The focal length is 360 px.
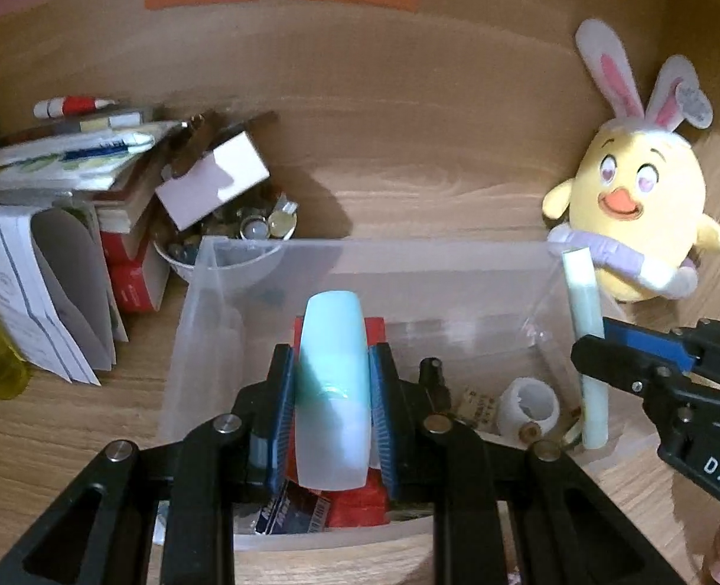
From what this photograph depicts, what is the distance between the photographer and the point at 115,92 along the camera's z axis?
204 mm

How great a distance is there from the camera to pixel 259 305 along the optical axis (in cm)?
23.4

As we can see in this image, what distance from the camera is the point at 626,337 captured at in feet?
0.456

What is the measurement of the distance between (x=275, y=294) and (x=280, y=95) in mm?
155

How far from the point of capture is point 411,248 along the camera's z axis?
0.218 metres

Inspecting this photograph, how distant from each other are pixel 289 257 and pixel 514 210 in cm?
27.8

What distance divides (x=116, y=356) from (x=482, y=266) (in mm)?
266

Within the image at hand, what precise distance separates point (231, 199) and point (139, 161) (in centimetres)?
6.8

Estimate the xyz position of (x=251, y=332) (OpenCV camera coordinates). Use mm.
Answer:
(-75, 28, 243)

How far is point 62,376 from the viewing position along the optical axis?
183 mm

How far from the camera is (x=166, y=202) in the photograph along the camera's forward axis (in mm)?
207

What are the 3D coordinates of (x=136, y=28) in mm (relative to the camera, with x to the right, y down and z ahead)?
(-164, -194, 177)

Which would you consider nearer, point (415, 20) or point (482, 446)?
point (482, 446)

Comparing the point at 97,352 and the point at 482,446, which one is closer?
the point at 482,446

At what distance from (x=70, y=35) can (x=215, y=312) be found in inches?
9.96

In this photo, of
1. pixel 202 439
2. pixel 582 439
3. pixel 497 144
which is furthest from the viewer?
pixel 497 144

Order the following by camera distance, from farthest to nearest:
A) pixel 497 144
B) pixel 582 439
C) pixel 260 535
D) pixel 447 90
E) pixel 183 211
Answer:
pixel 497 144 > pixel 447 90 > pixel 183 211 > pixel 582 439 > pixel 260 535

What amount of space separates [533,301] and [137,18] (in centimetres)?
38.4

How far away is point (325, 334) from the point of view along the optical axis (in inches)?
4.87

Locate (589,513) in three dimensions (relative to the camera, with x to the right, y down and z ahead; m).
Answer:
(0.047, 0.045, 0.052)

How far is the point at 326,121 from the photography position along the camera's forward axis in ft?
0.885

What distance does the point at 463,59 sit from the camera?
251 millimetres

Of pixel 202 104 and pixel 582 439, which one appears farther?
pixel 202 104
